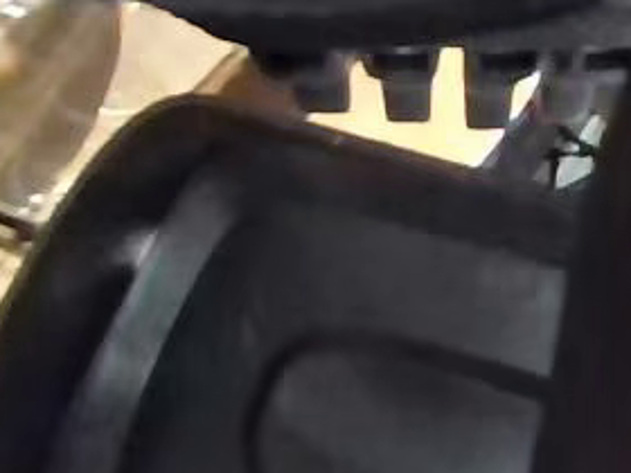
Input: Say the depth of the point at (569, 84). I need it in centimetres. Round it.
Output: Roughly 10 cm.
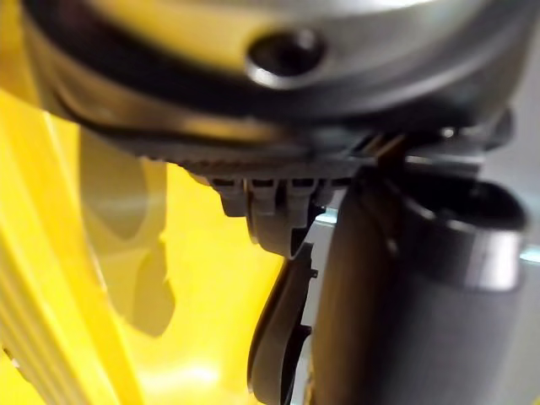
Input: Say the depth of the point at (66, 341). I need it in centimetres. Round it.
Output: Roughly 10 cm.
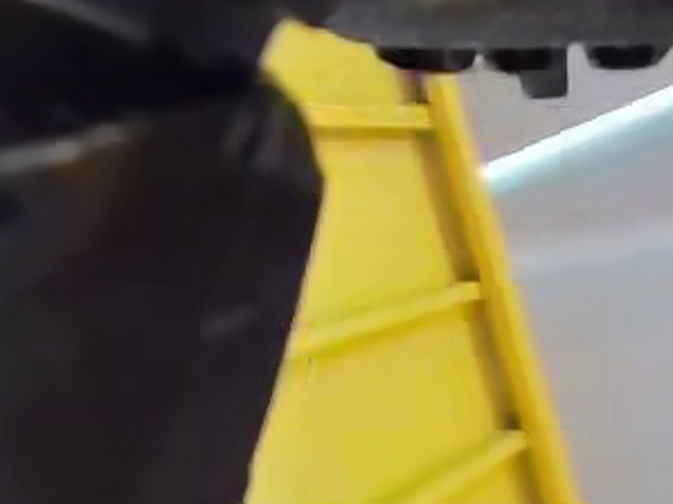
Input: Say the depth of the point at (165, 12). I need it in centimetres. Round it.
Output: Roughly 6 cm.
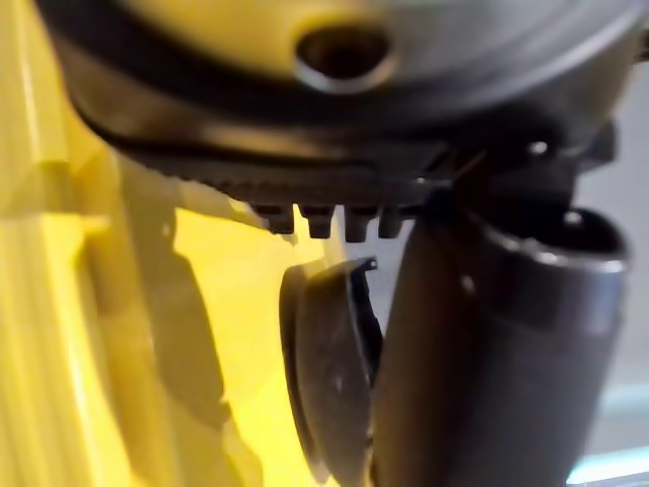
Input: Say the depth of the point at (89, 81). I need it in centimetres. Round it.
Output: Roughly 4 cm.
